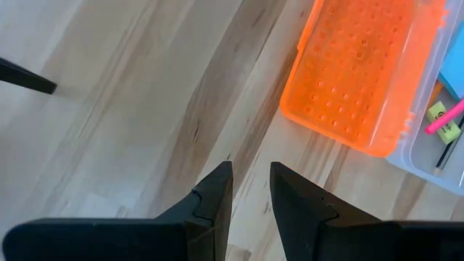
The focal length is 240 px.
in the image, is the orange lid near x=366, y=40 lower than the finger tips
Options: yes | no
no
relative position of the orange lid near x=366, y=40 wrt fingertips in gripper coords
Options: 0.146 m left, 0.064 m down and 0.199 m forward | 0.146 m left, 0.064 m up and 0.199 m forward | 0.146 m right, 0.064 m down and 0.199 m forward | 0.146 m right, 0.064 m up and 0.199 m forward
0.146 m right, 0.064 m up and 0.199 m forward
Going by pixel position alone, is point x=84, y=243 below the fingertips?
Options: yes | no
yes
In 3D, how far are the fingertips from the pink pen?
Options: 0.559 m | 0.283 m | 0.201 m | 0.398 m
0.283 m
